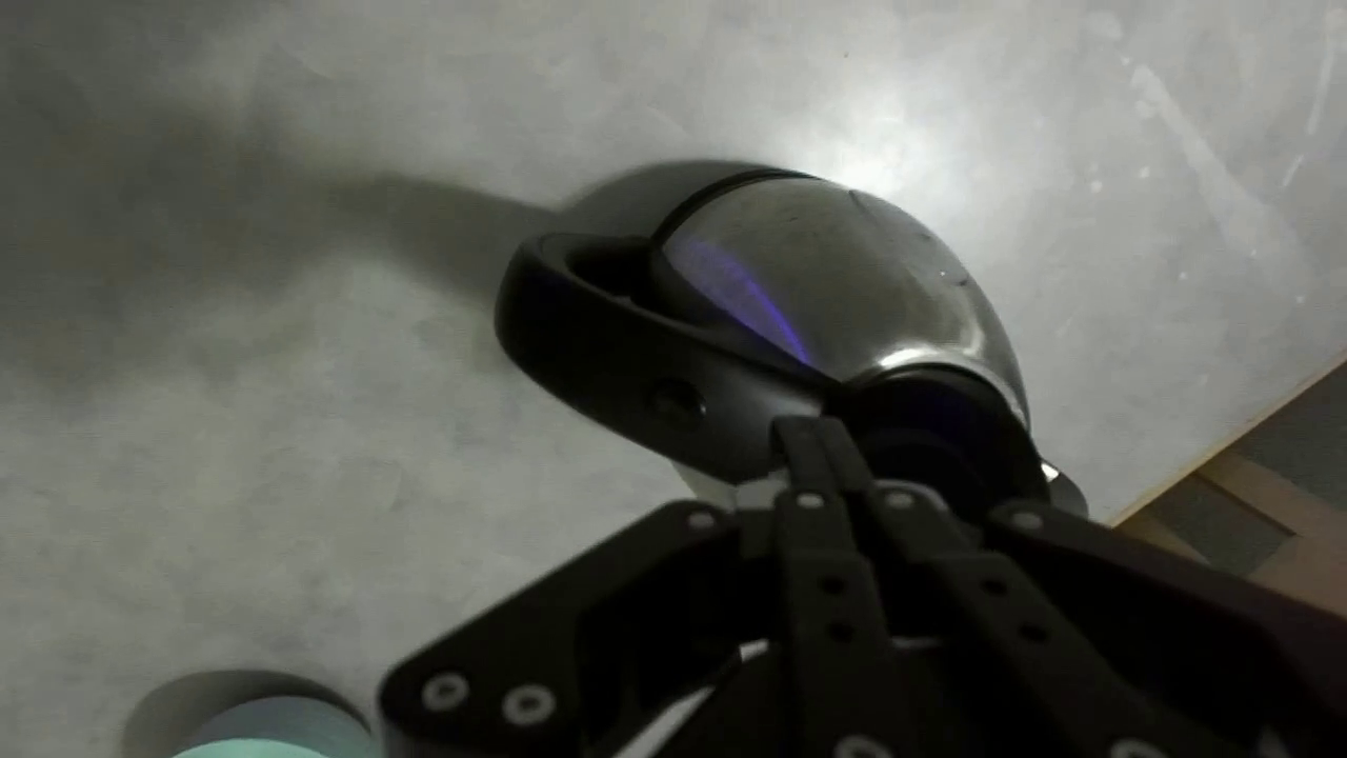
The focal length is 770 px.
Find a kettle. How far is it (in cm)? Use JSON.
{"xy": [792, 306], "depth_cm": 24.9}
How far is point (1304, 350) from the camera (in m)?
0.483
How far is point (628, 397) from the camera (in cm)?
22.3
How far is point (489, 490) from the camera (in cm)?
47.5
